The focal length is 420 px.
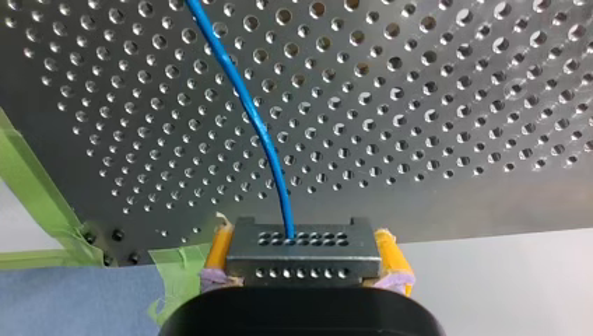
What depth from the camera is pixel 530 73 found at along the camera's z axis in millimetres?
255

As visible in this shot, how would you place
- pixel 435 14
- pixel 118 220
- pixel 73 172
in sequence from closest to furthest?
1. pixel 435 14
2. pixel 73 172
3. pixel 118 220

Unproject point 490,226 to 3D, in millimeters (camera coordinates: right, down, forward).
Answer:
(150, 36, 330)

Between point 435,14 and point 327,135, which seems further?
point 327,135

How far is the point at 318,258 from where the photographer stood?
11.8cm

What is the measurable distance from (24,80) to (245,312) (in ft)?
0.937

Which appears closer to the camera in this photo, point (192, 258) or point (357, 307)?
point (357, 307)

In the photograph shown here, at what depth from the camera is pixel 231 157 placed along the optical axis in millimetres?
312

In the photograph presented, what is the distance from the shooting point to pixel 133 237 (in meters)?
0.377

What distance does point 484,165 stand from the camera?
11.63 inches

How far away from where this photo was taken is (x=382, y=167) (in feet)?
0.999

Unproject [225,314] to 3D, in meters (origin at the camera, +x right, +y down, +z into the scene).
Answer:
(-0.015, 0.027, 0.085)

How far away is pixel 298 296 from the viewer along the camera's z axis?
0.299 ft

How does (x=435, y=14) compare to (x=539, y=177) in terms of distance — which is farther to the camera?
(x=539, y=177)

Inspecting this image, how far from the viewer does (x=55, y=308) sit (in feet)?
1.758

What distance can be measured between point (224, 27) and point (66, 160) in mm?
174

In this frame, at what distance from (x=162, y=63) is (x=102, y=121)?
2.75 inches

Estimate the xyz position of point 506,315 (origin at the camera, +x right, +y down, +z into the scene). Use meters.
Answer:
(0.204, 0.133, 0.413)

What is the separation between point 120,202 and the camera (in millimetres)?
352

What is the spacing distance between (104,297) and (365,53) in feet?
1.507

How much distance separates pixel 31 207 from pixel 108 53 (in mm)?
178

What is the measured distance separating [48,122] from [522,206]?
0.355 metres

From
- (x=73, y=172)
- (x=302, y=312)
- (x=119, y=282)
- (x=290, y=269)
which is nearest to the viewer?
(x=302, y=312)
